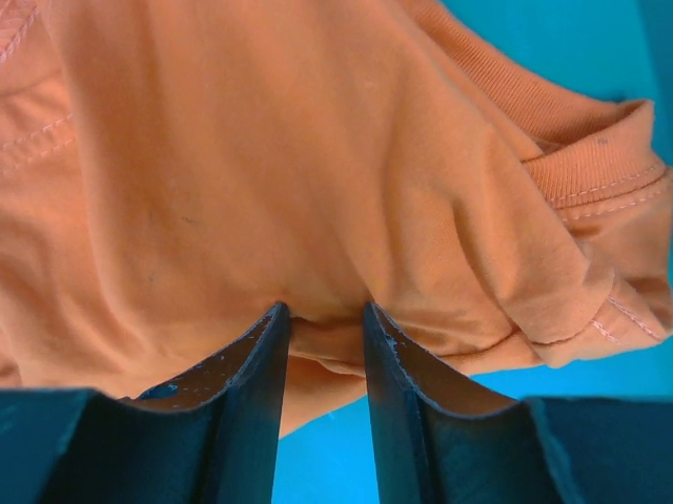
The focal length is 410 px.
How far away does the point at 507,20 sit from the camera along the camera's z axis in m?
0.119

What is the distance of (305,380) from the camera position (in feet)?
0.487

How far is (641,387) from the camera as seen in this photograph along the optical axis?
16.3cm

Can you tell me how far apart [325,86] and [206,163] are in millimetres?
44

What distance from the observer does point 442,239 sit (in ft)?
0.421

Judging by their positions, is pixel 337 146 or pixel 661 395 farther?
pixel 661 395

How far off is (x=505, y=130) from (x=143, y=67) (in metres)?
0.107

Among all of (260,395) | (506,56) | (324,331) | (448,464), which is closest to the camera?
(448,464)

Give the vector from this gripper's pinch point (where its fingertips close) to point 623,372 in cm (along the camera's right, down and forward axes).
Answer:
(11.7, 2.6, 1.2)

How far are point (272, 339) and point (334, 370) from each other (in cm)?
4.5

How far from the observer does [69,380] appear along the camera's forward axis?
0.150 metres

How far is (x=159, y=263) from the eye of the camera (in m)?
0.135

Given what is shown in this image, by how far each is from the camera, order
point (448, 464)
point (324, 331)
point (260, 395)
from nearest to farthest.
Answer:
1. point (448, 464)
2. point (260, 395)
3. point (324, 331)

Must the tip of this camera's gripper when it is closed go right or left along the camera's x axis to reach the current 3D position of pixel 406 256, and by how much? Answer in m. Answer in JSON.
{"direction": "right", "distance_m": 0.026}

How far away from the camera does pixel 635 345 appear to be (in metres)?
0.131

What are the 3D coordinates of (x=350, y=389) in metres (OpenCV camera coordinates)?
(0.005, 0.048, 0.149)

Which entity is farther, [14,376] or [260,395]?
[14,376]

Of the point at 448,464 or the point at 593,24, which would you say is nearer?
the point at 448,464

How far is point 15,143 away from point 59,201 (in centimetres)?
2.1

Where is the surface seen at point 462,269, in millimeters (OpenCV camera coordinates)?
(40, 4, 130)

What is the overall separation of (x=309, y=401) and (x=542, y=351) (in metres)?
0.082

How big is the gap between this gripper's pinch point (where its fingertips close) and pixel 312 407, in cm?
3.7

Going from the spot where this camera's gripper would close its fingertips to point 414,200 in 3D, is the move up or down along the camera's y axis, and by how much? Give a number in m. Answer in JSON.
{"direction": "up", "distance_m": 0.037}

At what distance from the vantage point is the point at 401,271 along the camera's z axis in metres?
0.133

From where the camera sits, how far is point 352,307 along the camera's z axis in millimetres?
141

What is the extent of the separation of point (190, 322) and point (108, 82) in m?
0.078

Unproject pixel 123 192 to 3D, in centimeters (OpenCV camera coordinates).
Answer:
(-6.6, -2.0, 12.7)
